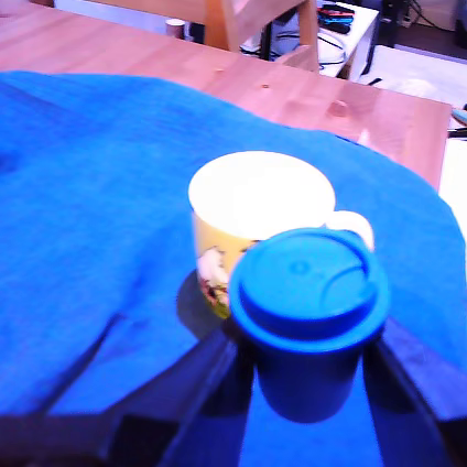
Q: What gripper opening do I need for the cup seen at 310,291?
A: Best guess: 0.030 m.
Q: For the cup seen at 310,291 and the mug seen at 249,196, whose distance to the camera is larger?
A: The mug, it's more distant.
